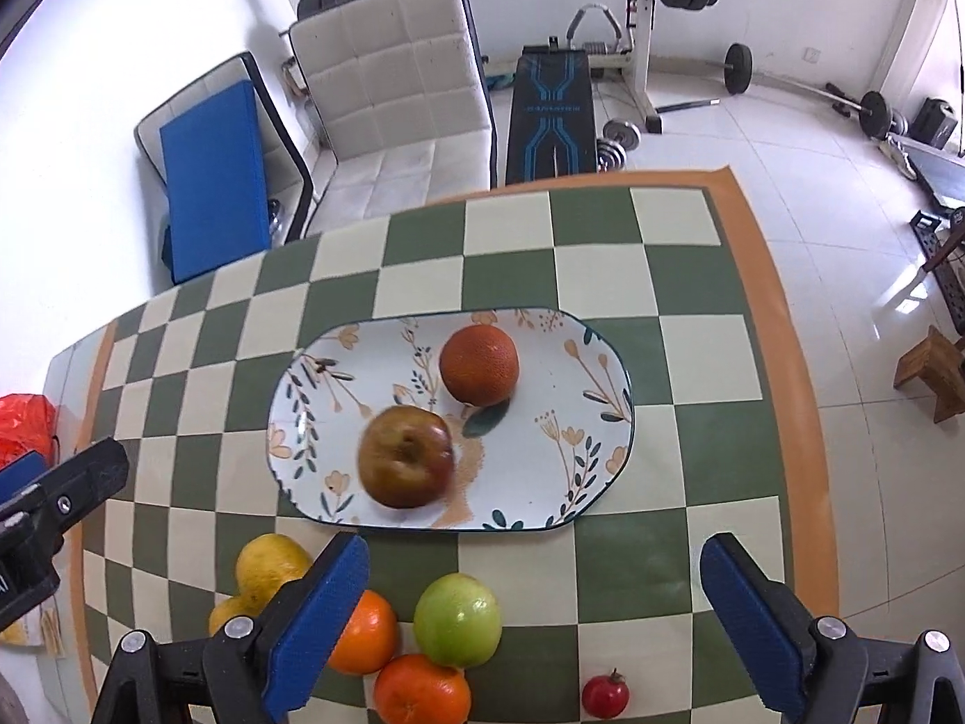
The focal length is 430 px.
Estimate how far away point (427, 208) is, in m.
0.374
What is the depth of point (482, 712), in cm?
24.3
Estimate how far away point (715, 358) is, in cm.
30.6
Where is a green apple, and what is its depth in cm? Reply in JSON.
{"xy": [458, 620], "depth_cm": 22.3}
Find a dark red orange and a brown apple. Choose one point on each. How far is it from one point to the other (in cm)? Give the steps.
Dark red orange: at (479, 364), depth ~ 25.9 cm
Brown apple: at (408, 457), depth ~ 24.3 cm
Offset across the image ~ 6.9 cm
Depth offset = 25.9 - 24.3 = 1.6 cm
Straight-line distance = sqrt(offset across the image**2 + depth offset**2) = sqrt(6.9**2 + 1.6**2) = 7.1 cm
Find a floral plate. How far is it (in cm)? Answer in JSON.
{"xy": [592, 432], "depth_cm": 28.4}
